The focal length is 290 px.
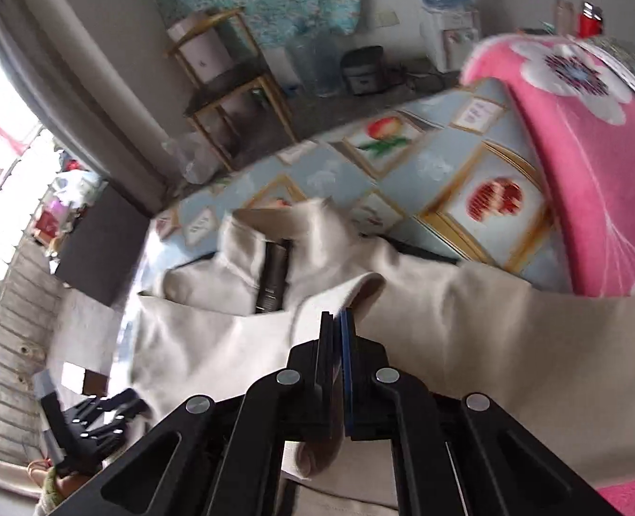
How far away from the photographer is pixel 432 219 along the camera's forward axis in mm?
297

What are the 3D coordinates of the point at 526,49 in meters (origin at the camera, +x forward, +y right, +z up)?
(0.310, 0.360, 0.363)

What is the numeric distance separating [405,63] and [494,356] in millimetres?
1750

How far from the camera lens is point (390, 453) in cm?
18.6

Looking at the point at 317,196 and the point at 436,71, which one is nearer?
the point at 317,196

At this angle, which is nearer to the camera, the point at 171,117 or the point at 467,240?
the point at 467,240

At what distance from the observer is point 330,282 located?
306 mm

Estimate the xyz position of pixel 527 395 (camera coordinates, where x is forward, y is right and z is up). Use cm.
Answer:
(15.5, 15.2, -10.4)

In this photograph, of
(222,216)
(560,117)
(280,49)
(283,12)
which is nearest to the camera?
(560,117)

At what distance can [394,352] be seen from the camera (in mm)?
237

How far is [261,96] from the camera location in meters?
1.559

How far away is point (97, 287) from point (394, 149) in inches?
62.01

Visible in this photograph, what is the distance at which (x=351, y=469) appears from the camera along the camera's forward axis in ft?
0.624

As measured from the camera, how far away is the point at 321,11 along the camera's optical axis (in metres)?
1.176

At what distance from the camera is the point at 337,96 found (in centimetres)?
142.1

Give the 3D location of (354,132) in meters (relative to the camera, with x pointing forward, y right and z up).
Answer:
(0.427, 0.056, 0.197)

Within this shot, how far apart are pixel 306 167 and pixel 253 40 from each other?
1165 mm

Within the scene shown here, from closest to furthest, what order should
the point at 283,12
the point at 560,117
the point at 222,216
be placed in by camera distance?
the point at 560,117 → the point at 222,216 → the point at 283,12

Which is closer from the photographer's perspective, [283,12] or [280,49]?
[283,12]

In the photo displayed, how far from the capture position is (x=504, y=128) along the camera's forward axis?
10.96 inches

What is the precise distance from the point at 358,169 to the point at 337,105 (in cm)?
119.0

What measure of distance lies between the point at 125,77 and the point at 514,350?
1745 millimetres

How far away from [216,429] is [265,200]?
390 mm
